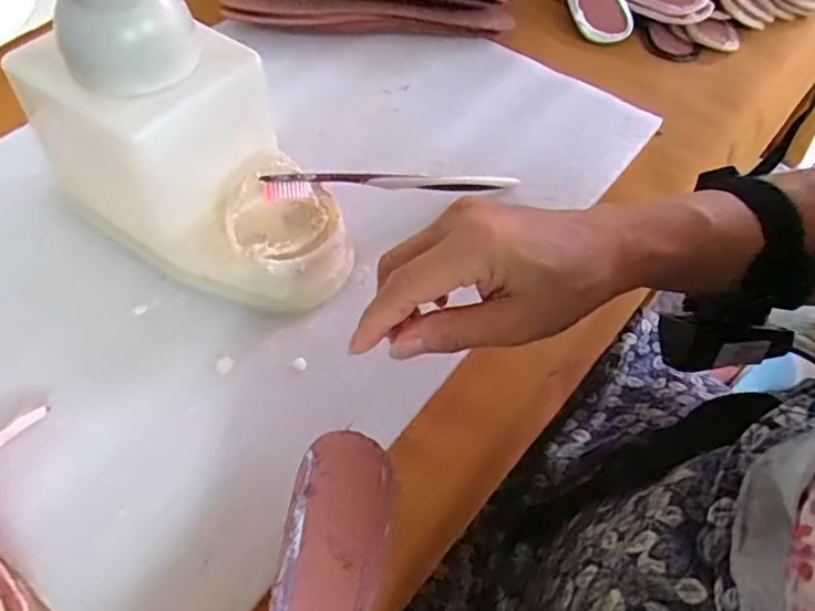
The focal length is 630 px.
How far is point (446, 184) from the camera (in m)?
0.415
